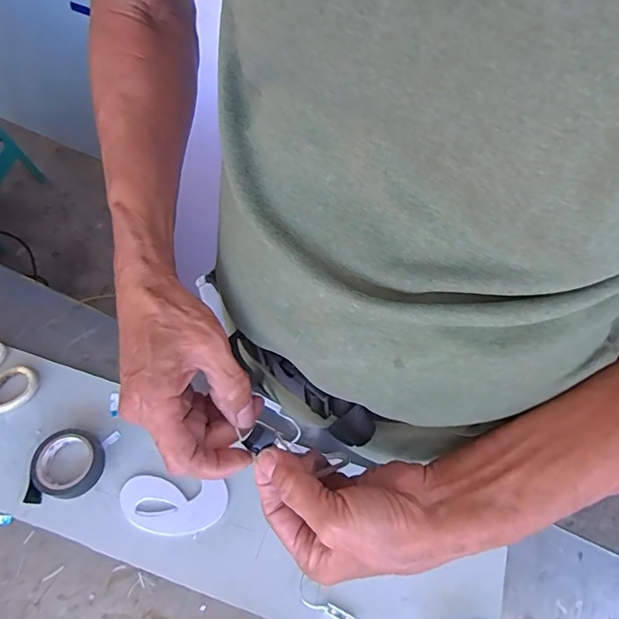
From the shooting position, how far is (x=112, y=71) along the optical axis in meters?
0.343

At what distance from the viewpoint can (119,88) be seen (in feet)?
1.116

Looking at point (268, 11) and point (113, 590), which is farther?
point (113, 590)

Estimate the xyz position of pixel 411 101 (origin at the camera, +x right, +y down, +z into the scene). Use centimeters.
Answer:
(4.2, -8.5, 19.6)

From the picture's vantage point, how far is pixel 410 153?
0.223 m

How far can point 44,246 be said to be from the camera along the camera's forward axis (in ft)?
4.907

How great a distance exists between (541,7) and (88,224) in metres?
1.666

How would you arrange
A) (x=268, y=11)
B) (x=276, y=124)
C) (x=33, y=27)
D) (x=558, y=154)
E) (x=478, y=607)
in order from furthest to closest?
(x=33, y=27) > (x=478, y=607) > (x=276, y=124) > (x=268, y=11) > (x=558, y=154)

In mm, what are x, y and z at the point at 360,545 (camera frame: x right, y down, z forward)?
(28, 128, 259)

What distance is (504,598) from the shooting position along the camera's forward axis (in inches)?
15.72

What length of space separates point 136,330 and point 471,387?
20.3 centimetres

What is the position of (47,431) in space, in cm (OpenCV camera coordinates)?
(-24.9, 11.6, 45.4)

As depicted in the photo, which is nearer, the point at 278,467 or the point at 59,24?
the point at 278,467

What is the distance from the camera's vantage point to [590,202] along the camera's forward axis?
193 mm

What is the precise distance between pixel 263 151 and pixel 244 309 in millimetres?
101

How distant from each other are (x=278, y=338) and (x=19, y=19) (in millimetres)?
1883

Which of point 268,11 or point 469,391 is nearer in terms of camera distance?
point 268,11

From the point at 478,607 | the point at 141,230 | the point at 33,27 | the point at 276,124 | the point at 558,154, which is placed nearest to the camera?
the point at 558,154

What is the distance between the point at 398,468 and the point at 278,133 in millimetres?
214

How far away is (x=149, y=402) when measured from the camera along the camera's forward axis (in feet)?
0.899

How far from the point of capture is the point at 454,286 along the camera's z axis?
24.4 centimetres

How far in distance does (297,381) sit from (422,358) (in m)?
0.089

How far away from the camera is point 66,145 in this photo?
179.4 cm
